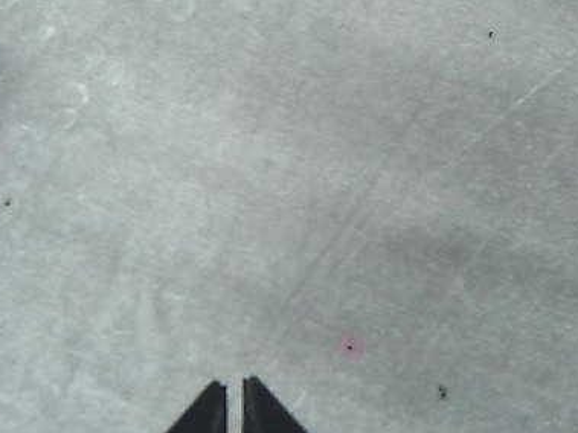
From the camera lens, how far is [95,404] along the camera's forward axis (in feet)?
0.863

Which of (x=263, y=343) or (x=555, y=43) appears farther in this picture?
(x=555, y=43)

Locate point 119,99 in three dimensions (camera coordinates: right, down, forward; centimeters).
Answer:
(-7.4, -5.1, 30.0)

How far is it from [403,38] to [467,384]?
0.145 metres

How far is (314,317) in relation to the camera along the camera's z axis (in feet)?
0.885

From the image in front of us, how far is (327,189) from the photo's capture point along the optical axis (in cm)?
28.4

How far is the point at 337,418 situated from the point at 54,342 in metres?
0.116

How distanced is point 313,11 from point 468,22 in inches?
2.59

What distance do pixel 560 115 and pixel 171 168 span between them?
159 mm

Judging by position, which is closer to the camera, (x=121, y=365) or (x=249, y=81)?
(x=121, y=365)

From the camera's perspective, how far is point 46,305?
0.275m

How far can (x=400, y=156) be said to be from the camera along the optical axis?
0.287m

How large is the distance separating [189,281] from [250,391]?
16.0 cm

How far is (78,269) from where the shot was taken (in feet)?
0.915

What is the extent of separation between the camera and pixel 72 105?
0.300 m

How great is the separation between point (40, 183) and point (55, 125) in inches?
1.07

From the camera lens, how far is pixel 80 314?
0.273m

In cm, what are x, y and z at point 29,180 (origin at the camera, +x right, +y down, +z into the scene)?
(-11.2, -1.6, 29.1)

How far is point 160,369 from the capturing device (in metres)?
0.266

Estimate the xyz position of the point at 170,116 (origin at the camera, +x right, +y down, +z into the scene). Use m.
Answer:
(-0.051, -0.043, 0.296)

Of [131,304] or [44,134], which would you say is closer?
[131,304]
